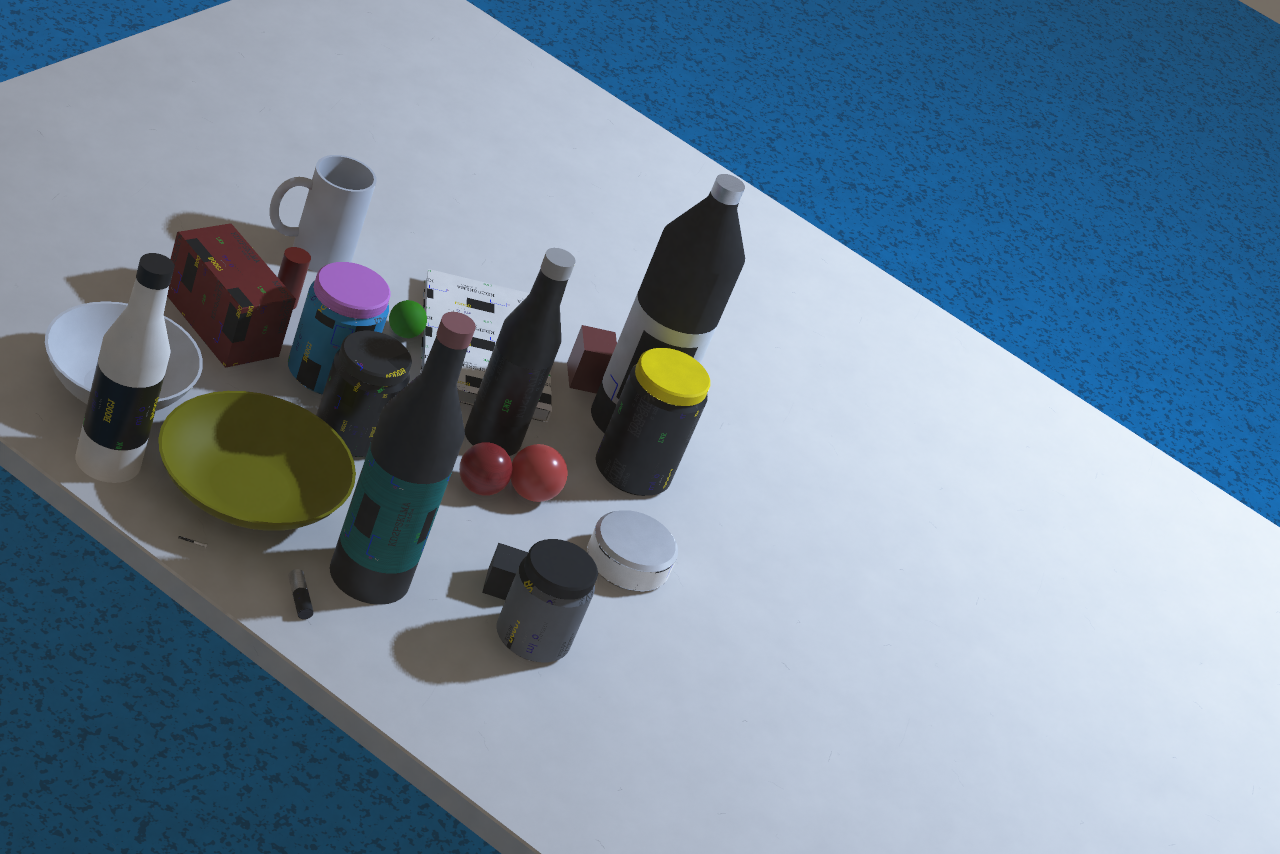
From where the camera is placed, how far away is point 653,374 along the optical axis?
2273 mm

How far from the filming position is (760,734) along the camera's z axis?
213.2 cm

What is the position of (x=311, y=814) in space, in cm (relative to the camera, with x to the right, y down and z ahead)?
(-43.3, 51.1, 303.9)

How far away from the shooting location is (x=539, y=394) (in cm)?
228.8

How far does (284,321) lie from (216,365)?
0.080m

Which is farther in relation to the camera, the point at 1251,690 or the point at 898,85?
the point at 898,85

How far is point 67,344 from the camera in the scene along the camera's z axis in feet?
7.218

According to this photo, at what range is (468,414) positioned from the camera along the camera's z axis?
2.355 metres

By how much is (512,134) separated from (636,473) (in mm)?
648

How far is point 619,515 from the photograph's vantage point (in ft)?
7.391

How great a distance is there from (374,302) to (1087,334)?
2672 mm

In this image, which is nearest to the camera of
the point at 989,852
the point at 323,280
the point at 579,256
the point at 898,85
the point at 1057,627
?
the point at 989,852

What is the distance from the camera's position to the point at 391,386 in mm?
2198

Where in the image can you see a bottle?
(680, 289)

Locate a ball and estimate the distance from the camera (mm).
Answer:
[485, 469], 2229 mm

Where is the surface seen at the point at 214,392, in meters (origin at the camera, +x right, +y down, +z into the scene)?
(-0.404, -0.033, 2.187)

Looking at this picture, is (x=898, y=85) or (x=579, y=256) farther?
(x=898, y=85)

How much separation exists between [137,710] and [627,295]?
96.1 centimetres

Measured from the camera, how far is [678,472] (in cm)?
239.5
